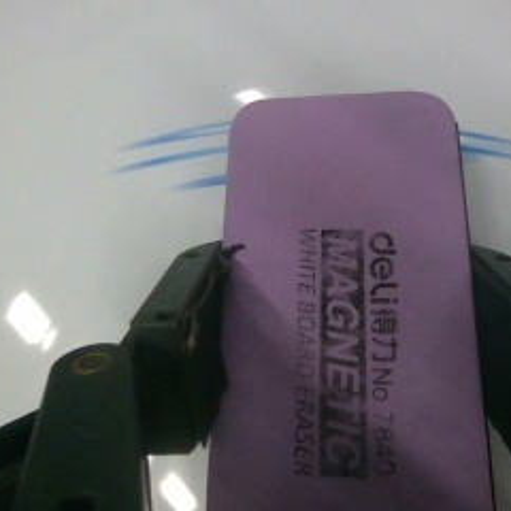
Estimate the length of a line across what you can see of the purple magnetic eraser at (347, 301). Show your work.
Actual size ≈ 4.5 cm
Endpoints: (224, 301), (471, 301)
Apparent size = 471 - 224 = 247 px
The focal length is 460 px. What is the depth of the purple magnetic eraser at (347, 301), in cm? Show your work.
Distance = focal length · actual size / apparent size = 460 · 4.5 / 247 = 8.4 cm
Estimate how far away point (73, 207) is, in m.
0.14
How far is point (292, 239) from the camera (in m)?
0.09
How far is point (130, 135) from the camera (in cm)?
14.0
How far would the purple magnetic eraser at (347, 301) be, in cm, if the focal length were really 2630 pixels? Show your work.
Distance = focal length · actual size / apparent size = 2630 · 4.5 / 247 = 47.9 cm
